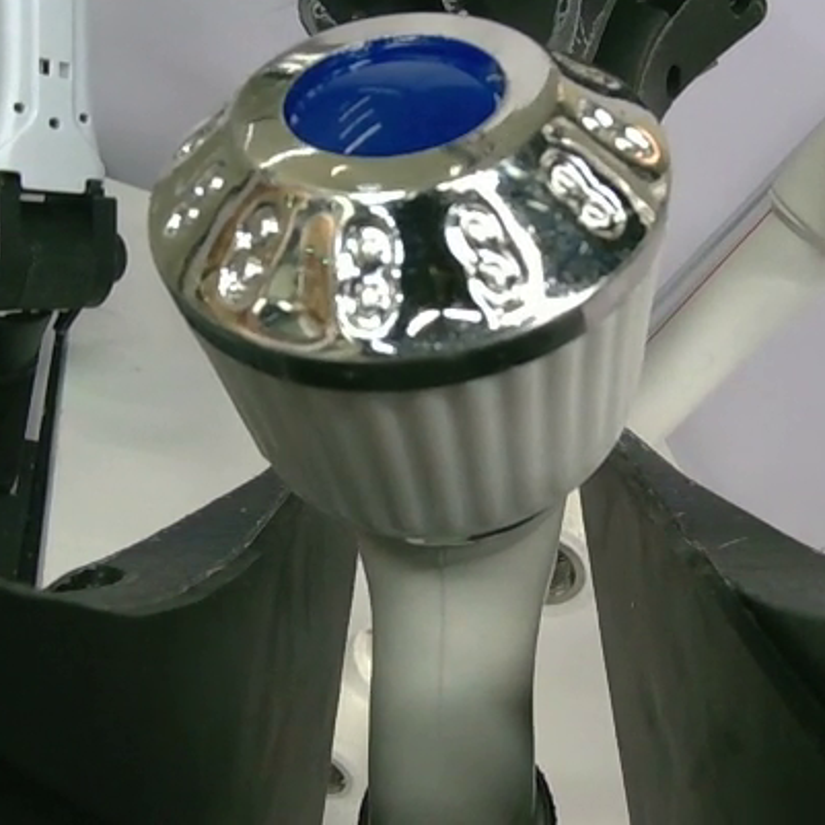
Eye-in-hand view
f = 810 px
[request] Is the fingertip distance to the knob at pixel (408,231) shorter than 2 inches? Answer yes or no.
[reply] No
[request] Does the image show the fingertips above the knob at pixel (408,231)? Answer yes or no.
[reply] No
